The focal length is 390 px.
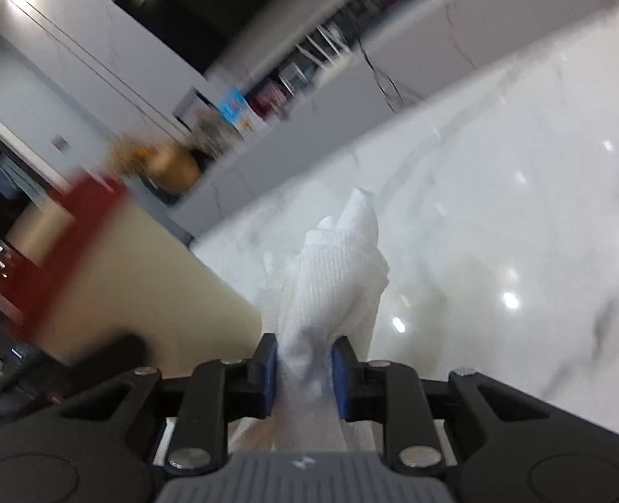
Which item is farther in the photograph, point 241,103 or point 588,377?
point 241,103

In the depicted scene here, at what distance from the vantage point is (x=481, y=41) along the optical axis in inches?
45.33

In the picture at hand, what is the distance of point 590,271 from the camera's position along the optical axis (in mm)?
154

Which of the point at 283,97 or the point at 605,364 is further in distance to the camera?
the point at 283,97

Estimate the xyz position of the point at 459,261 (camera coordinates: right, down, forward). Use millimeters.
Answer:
(93, 6, 232)

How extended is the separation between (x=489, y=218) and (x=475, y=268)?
3.8cm

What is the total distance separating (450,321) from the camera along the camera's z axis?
0.21m

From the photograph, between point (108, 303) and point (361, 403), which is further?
point (108, 303)

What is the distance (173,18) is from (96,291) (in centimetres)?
201.3

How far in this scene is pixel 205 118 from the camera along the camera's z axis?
2.18 m

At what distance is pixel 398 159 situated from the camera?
0.37 metres

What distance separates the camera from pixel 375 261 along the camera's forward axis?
142 millimetres

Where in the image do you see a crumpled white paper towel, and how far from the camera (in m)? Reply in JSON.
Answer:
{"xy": [339, 275], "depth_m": 0.133}

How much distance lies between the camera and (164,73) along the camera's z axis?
2032mm

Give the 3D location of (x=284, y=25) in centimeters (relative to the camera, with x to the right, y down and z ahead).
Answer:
(-11.7, -106.3, 163.4)

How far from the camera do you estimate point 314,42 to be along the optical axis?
5.300 feet

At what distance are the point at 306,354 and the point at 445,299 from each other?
5.13 inches
